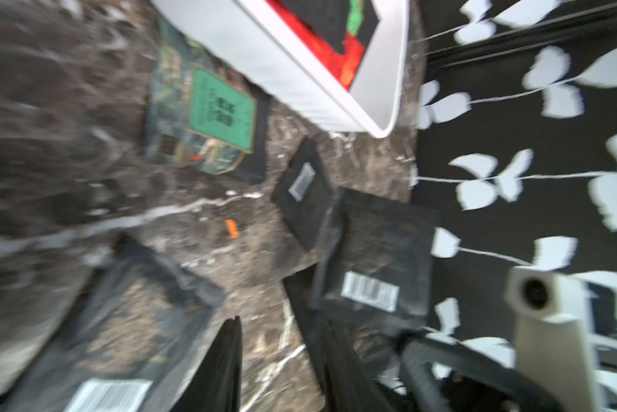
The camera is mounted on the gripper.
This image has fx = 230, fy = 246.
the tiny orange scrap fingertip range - 3.6 inches
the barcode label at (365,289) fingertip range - 3.1 inches
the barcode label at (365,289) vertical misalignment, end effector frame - 1.2 inches down
